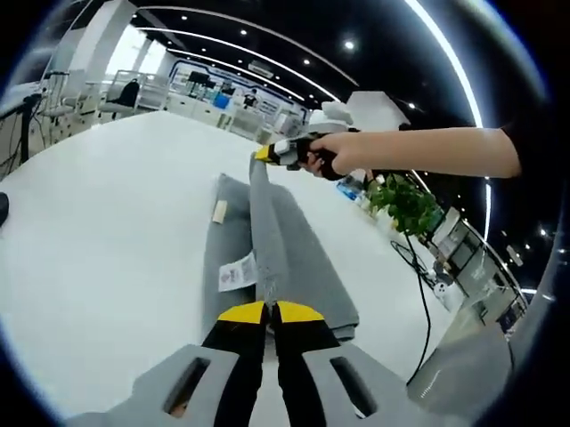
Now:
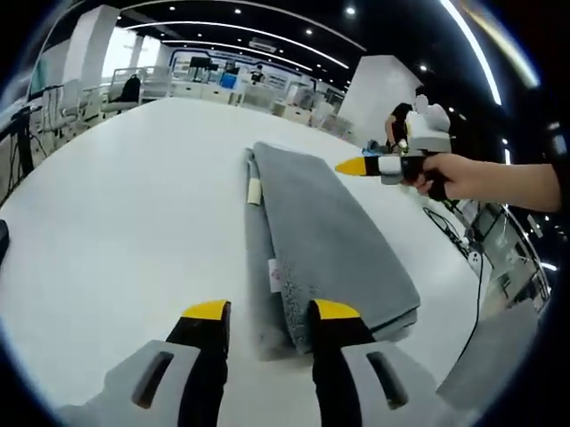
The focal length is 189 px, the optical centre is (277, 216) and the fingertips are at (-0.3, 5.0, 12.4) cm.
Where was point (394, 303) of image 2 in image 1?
[331, 317]
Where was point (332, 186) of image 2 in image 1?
[292, 213]
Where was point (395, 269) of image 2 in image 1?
[336, 288]
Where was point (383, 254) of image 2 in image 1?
[325, 275]
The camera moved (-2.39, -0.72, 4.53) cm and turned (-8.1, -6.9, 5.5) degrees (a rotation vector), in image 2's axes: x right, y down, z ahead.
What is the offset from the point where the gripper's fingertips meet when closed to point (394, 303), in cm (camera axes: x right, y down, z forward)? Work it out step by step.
In image 1: (331, 317)
Lens distortion: too large to triangulate
Depth ≈ 13.4 cm
Right of the camera ≈ 10.7 cm
Down from the camera ≈ 8.0 cm
From the fingertips = (right, down, depth) − fingertips = (10.7, 8.0, 13.4) − (-0.3, 5.0, 12.4) = (11.0, 3.0, 1.0) cm
Would closing now pinch that exact spot? no
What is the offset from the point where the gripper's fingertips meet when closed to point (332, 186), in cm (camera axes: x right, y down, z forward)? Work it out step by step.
In image 1: (292, 213)
Lens distortion: too large to triangulate
Depth ≈ 28.6 cm
Right of the camera ≈ 8.6 cm
Down from the camera ≈ -4.7 cm
From the fingertips = (right, down, depth) − fingertips = (8.6, -4.7, 28.6) − (-0.3, 5.0, 12.4) = (8.9, -9.7, 16.2) cm
Would closing now pinch that exact spot? no
